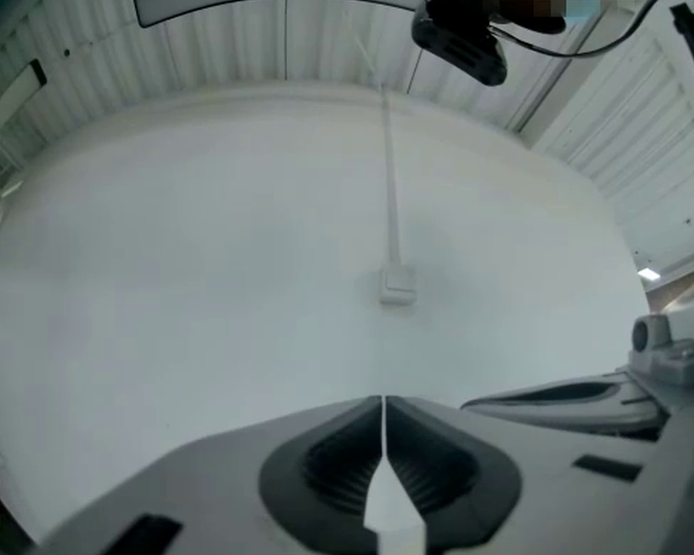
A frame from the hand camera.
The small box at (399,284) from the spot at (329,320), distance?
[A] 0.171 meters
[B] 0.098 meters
[A] 0.171 meters
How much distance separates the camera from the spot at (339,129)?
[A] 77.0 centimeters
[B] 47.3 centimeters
[A] 77.0 centimeters
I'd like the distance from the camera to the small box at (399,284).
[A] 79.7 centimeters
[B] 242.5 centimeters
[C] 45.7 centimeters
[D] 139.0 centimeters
[C] 45.7 centimeters
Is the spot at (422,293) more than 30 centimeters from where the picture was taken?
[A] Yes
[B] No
[A] Yes
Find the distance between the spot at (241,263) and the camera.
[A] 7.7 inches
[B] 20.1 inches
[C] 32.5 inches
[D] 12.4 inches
[B] 20.1 inches
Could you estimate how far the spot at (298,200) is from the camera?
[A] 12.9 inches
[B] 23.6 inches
[B] 23.6 inches
